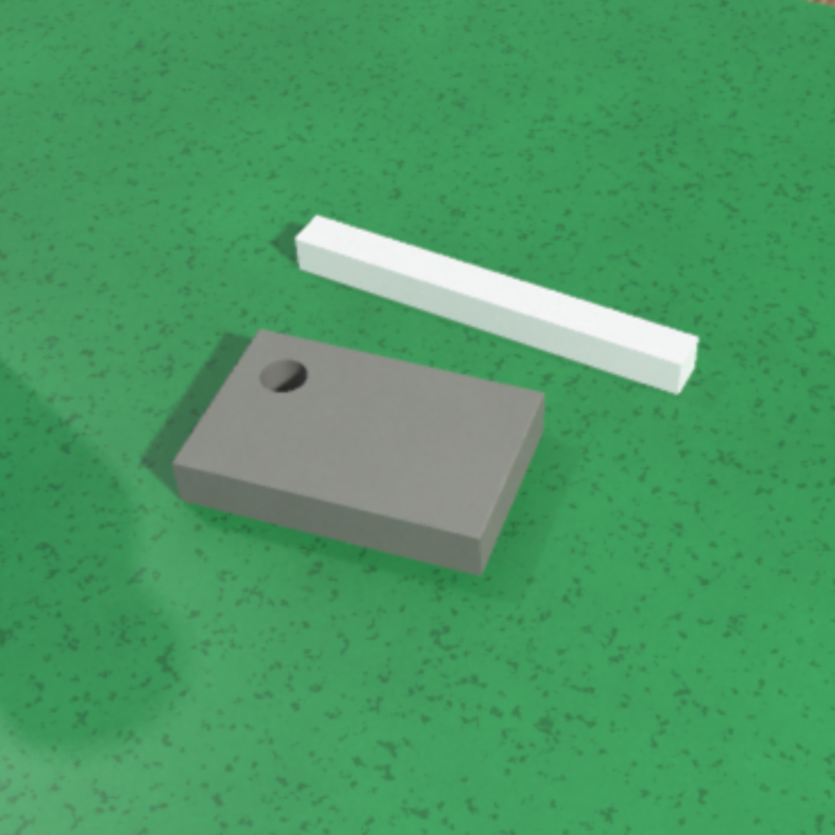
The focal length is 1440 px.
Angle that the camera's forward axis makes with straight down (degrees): 45 deg
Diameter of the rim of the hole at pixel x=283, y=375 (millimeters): 10 mm
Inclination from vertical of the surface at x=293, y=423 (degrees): 90 deg
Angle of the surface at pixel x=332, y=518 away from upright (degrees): 0 deg
